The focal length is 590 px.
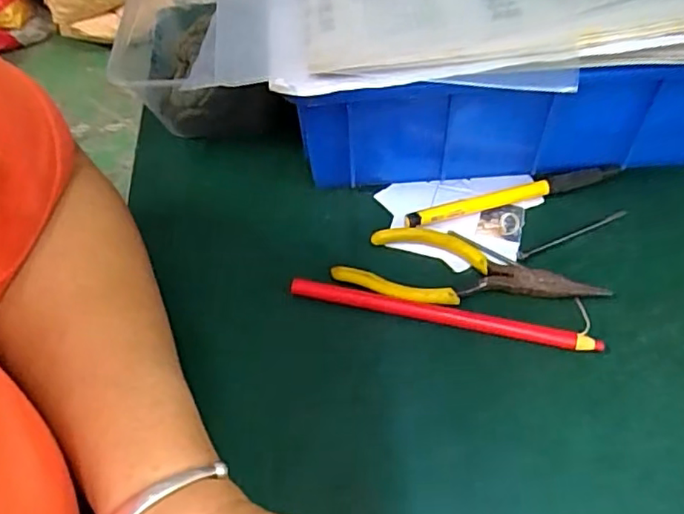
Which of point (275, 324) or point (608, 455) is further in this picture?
point (275, 324)

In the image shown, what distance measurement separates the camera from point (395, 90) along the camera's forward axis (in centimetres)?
29.1

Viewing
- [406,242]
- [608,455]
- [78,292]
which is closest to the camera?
[78,292]

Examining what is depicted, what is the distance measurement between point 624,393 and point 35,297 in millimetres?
272

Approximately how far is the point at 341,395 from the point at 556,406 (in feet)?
0.342

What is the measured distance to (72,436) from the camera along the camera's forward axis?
20.6cm

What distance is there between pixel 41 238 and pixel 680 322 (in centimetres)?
31.1

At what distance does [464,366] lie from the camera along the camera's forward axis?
0.299 metres

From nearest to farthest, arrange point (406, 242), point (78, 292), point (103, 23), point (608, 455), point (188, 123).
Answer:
point (78, 292), point (608, 455), point (406, 242), point (188, 123), point (103, 23)

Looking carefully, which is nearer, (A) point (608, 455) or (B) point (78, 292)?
(B) point (78, 292)

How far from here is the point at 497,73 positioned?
11.10 inches

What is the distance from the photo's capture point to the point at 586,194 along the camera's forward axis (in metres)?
0.349

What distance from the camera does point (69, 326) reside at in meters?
0.232

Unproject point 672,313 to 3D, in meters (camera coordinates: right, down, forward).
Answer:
(0.173, 0.030, 0.308)

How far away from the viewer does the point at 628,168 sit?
1.170 feet

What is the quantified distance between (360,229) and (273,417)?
0.393ft

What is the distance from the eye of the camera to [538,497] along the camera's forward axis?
261 mm

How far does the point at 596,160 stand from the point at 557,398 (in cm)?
14.9

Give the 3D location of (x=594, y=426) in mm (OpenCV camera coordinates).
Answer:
(120, 80, 278)

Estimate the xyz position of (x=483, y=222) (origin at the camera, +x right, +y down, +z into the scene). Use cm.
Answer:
(8.3, -2.0, 34.5)

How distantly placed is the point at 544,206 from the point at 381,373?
14.2cm

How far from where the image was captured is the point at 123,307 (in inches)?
9.65

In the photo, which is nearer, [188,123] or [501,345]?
[501,345]
